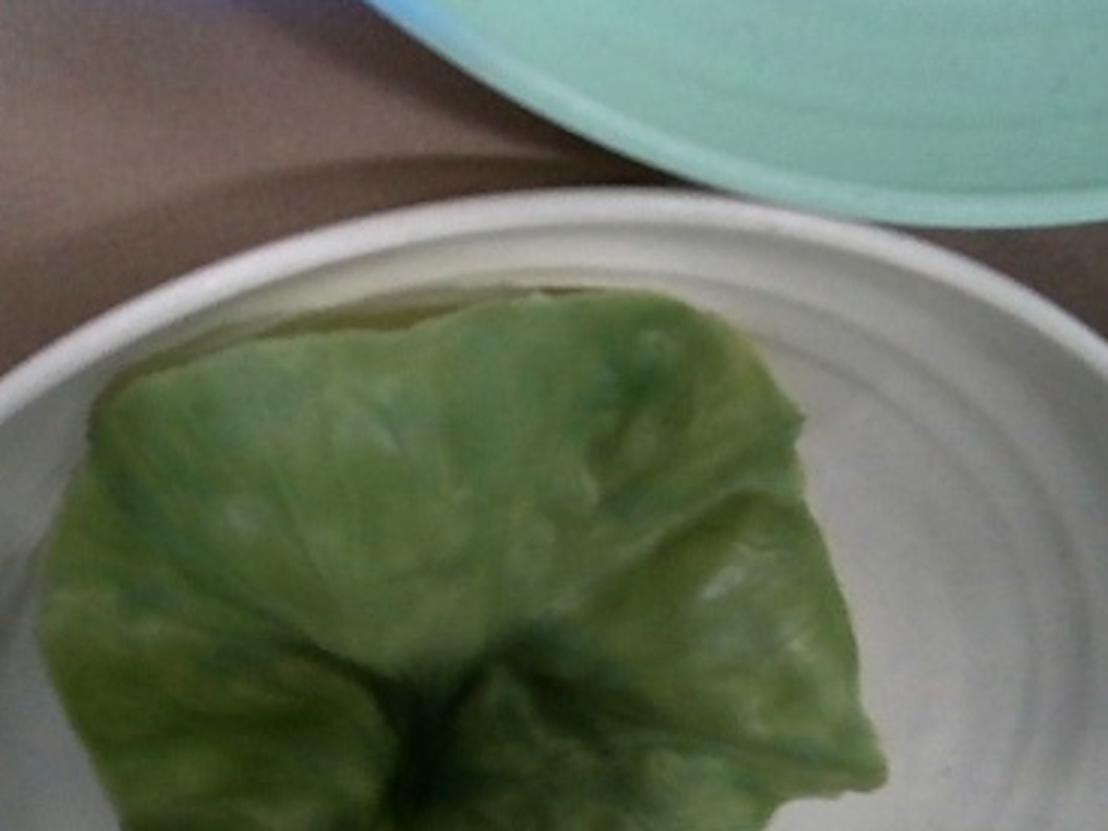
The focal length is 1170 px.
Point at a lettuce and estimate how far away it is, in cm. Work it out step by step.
Location: (441, 621)
Edges: (119, 815), (838, 593)
Apparent size = √((838 - 119)² + (815 - 593)²) = 752 px
Actual size ≈ 8.9 cm
Depth = focal length · actual size / apparent size = 1170 · 8.9 / 752 = 13.8 cm
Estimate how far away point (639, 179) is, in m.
0.13
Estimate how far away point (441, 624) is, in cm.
13.6
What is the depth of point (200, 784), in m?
0.13
